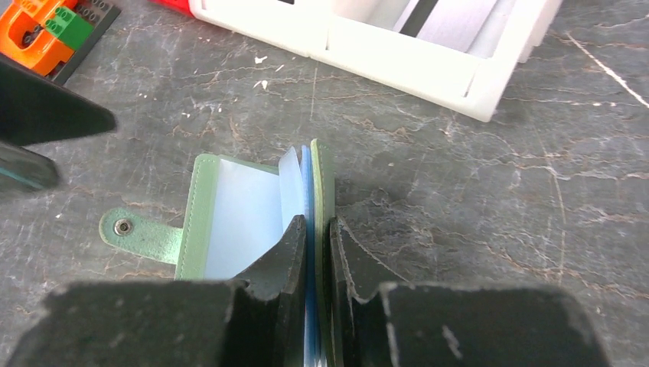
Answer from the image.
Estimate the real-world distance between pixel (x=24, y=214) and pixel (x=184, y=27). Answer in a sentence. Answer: The distance is about 23.4cm.
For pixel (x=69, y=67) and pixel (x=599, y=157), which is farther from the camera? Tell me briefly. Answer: Pixel (x=69, y=67), by depth.
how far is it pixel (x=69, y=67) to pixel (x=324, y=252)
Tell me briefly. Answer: ~37.8cm
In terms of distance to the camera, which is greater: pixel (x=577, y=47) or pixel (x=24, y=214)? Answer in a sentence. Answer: That would be pixel (x=24, y=214).
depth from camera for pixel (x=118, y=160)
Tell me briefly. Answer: Estimated at 28.8cm.
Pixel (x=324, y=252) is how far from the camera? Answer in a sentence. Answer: It's about 12.9cm away.
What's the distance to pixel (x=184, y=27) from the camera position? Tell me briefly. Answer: 31.2cm or so.
